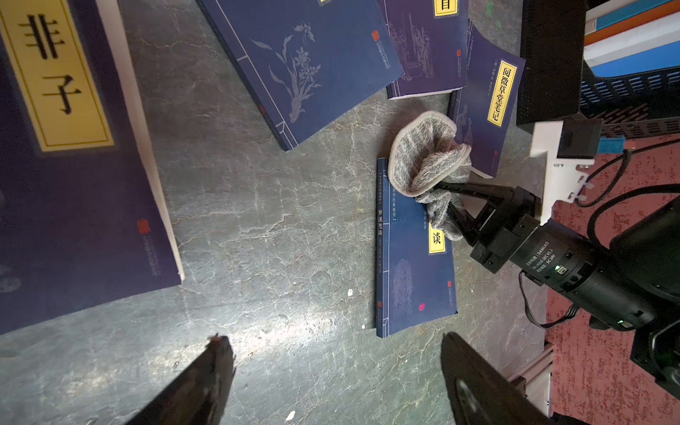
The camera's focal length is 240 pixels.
The remaining forward travel before the fingers are even with the blue book at (426, 25) is 28.5 cm.
The planar move that aligns the end effector with the cover at (86, 251) is 12.9 cm to the left and 1.5 cm up.
Measured at the fingertips, my distance to the cloth at (428, 160) is 21.1 cm.
The blue book at (426, 25) is positioned to the gripper's right.
In the wrist view, the vertical jog that puts the tool tip in line with the blue book at (426, 25) is 14.5 cm up.
